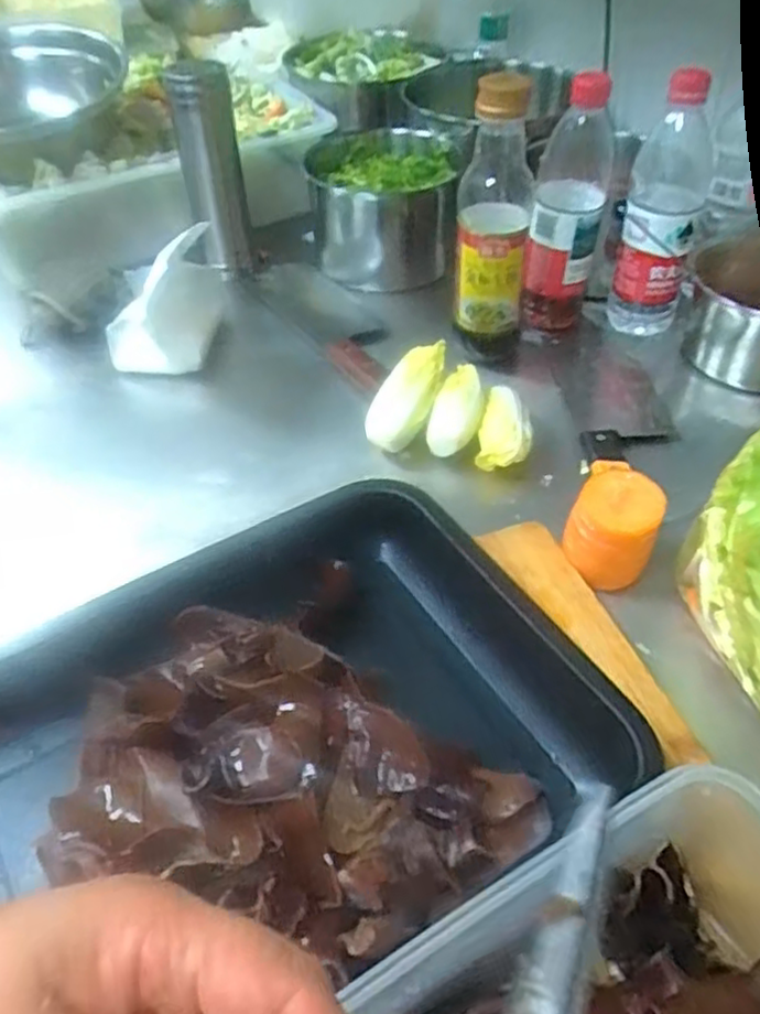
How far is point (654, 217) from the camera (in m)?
0.703
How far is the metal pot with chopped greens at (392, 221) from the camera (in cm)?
89.8
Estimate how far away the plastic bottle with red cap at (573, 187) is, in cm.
74.7
